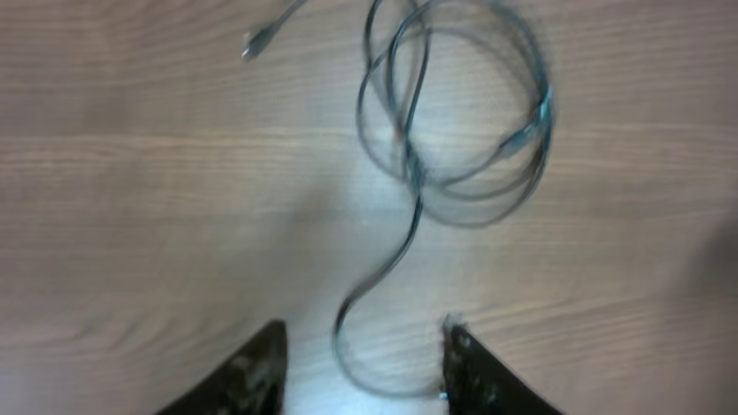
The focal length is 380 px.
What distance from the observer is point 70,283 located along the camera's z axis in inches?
12.46

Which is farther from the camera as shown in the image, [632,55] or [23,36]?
[632,55]

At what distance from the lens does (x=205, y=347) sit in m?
0.33

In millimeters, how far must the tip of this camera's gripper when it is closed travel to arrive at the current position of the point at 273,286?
253

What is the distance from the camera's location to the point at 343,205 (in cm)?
33.2

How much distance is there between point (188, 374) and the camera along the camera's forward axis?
328 millimetres

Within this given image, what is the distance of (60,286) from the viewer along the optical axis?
31.6 cm

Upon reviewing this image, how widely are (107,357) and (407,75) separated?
0.36 m

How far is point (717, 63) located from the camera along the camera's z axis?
13.97 inches

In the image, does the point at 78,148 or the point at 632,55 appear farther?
the point at 632,55

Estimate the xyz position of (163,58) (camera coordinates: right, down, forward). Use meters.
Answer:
(-0.175, -0.128, 0.315)

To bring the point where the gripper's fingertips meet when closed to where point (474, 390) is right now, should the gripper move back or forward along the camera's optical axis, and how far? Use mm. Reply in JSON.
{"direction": "back", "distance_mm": 27}

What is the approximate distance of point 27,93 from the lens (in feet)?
1.01

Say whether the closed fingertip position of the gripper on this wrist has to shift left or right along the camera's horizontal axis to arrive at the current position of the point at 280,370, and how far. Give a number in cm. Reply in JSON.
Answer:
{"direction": "left", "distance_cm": 2.1}

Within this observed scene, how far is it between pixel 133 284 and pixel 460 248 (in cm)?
29.0

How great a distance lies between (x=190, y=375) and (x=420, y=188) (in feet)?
0.86

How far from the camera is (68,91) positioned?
1.018 feet

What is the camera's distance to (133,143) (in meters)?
0.32

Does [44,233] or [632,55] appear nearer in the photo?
[44,233]

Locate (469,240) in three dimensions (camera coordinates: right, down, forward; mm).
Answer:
(91, 29, 343)

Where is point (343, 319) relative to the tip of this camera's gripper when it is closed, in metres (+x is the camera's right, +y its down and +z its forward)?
(-0.023, 0.066, 0.242)

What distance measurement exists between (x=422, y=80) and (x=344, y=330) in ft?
0.77

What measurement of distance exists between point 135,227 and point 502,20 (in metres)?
0.37

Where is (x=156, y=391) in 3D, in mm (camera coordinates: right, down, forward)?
(-188, 161, 327)

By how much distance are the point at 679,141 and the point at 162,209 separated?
481mm
